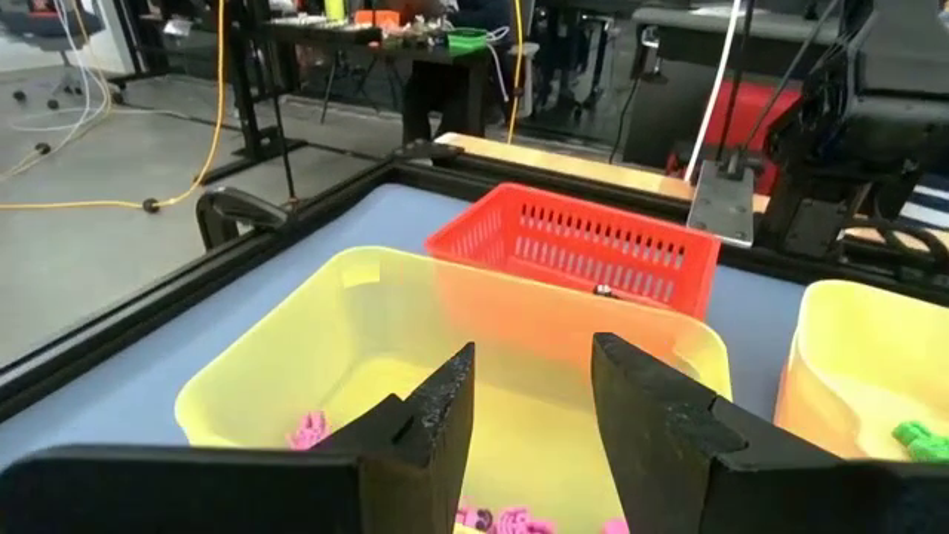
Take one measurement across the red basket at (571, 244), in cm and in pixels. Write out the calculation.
Actual size ≈ 15.3 cm
Edges: (459, 216), (713, 276)
Apparent size = √((713 − 459)² + (276 − 216)²) = 261 px
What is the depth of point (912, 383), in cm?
25.6
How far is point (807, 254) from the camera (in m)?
0.36
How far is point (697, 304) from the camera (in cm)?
24.1
